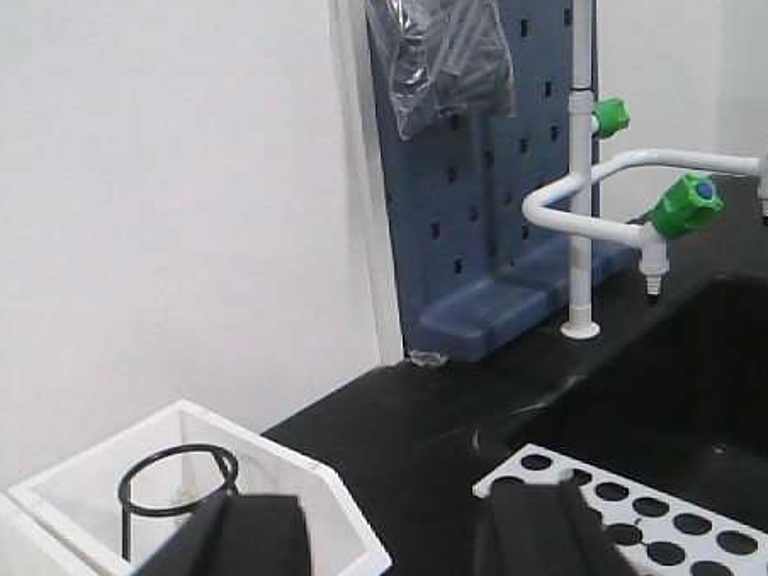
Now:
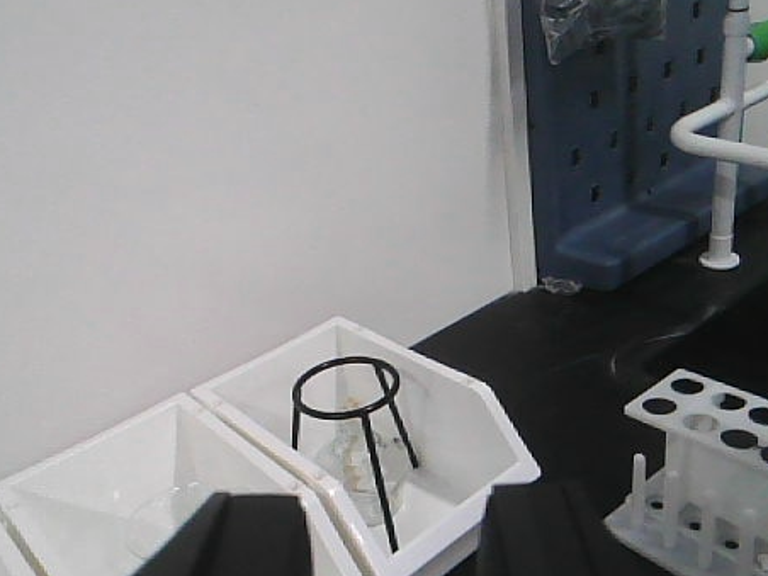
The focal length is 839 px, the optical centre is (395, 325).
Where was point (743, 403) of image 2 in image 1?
[589, 478]
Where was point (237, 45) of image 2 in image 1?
[63, 117]
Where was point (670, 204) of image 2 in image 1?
[532, 276]
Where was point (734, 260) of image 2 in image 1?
[594, 330]
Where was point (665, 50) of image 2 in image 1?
[519, 127]
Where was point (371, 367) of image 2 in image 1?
[210, 456]
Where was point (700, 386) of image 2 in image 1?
[549, 462]
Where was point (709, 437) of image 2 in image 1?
hidden
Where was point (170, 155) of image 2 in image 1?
out of view
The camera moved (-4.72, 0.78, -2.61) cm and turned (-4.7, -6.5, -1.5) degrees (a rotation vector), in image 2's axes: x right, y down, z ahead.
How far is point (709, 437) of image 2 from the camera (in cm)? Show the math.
Match in image 1: hidden, so can't triangulate
Depth ≈ 57.8 cm
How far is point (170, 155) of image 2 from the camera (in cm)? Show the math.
Match in image 1: out of view, so can't triangulate
Depth ≈ 68.4 cm
